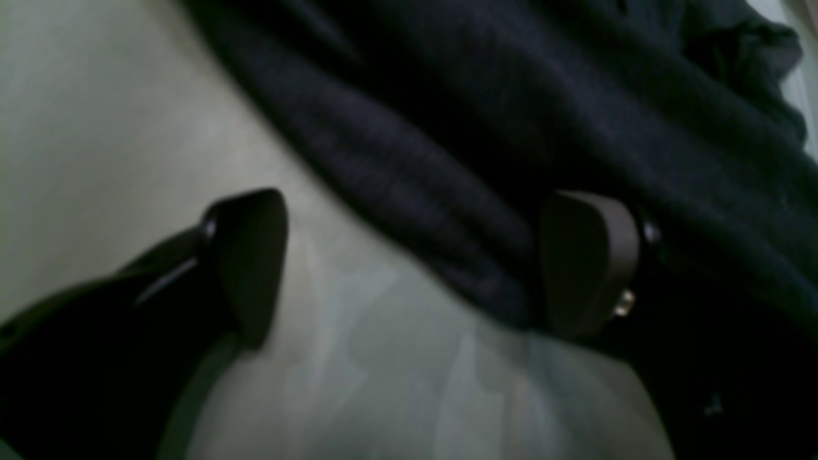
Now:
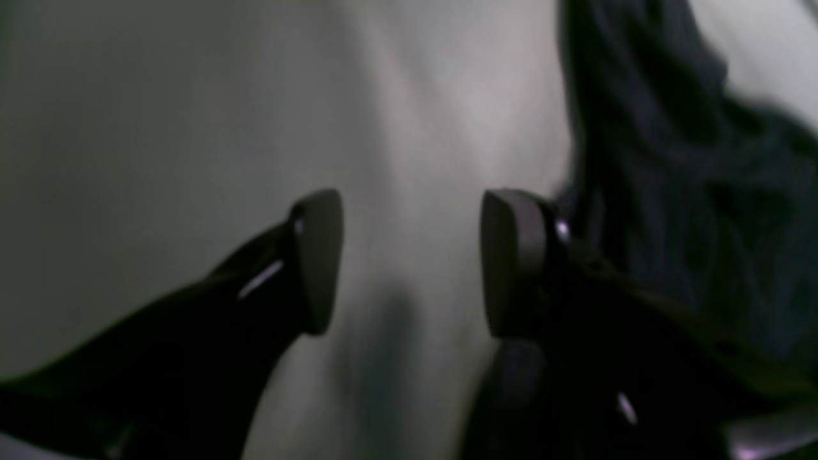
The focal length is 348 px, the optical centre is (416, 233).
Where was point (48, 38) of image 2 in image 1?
out of view
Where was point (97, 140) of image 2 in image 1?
out of view
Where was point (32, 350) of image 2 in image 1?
out of view
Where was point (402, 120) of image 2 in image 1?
out of view
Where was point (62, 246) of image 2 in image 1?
out of view
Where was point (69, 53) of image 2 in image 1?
out of view
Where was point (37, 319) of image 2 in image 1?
out of view
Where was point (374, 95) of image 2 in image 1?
out of view
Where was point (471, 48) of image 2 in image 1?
out of view
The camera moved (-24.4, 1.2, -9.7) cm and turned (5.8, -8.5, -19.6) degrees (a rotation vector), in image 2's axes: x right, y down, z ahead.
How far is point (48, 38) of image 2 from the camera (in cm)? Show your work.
Match in image 1: out of view, so can't triangulate
Estimated depth ~ 14.6 cm
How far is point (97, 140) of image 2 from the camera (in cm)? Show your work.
Match in image 1: out of view, so can't triangulate
Estimated depth ~ 14.3 cm
